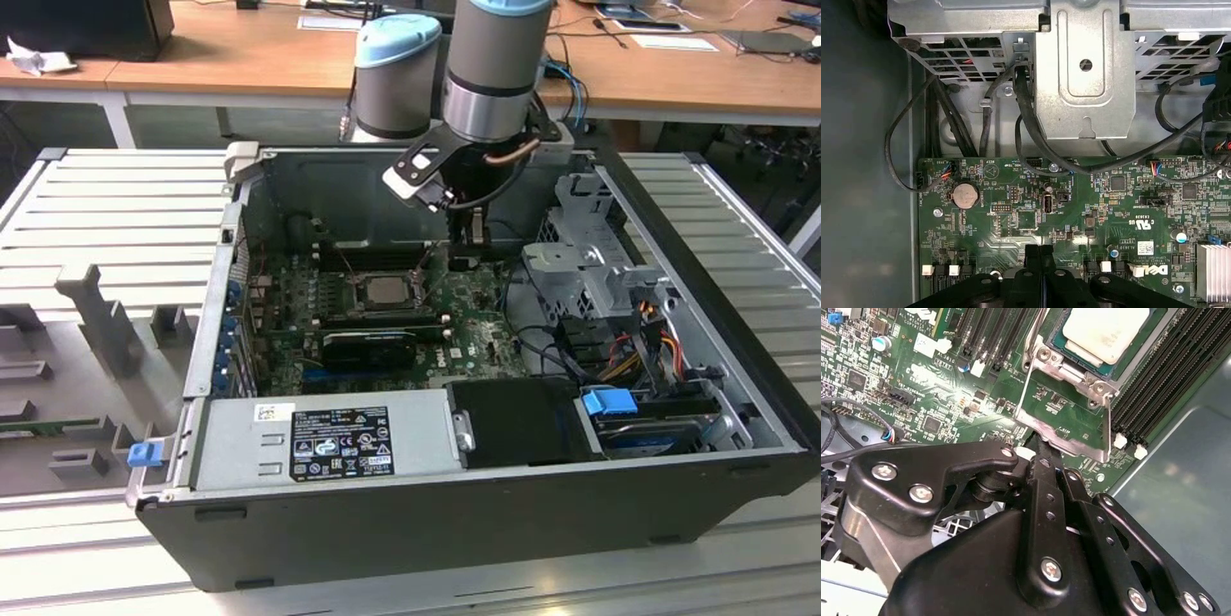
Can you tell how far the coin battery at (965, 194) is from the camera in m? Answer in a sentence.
The range from the camera to the coin battery at (965, 194) is 0.200 m.
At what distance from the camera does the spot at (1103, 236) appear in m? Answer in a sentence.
From the look of it, the spot at (1103, 236) is 0.205 m from the camera.
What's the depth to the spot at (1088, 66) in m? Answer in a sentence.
The spot at (1088, 66) appears at a camera distance of 0.124 m.
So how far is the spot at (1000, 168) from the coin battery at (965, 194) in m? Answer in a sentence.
Going straight from the spot at (1000, 168) to the coin battery at (965, 194) covers 0.033 m.
